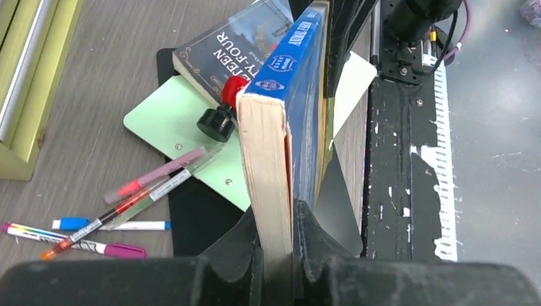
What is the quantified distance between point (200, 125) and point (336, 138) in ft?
0.609

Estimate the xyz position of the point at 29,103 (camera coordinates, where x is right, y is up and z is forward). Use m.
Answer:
(-0.268, 0.055, 0.381)

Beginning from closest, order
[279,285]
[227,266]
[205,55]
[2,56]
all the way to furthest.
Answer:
1. [227,266]
2. [279,285]
3. [2,56]
4. [205,55]

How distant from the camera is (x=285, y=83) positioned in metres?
0.079

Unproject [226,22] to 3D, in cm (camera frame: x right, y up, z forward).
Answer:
(-5.9, 17.8, 46.4)

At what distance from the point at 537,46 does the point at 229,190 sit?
65.1cm

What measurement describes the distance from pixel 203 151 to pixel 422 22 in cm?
38.1

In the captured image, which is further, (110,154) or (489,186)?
(489,186)

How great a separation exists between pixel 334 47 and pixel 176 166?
24.3 centimetres

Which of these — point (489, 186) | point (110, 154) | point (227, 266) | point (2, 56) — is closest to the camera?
point (227, 266)

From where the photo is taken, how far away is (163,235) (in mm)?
368

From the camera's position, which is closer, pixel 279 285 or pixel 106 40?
pixel 279 285

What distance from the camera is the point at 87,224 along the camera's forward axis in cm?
34.8

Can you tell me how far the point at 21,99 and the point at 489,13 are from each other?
76.4 cm

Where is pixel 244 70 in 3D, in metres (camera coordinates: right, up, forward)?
(-0.034, 0.109, 0.446)

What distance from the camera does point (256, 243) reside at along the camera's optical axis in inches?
3.66

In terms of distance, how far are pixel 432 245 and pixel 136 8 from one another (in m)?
0.514

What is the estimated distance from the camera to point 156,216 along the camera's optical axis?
37.4 cm

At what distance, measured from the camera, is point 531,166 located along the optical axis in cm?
50.2

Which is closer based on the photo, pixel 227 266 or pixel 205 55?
pixel 227 266

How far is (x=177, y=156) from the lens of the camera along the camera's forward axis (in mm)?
391

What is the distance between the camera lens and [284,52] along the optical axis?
0.325ft

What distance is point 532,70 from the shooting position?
591 millimetres
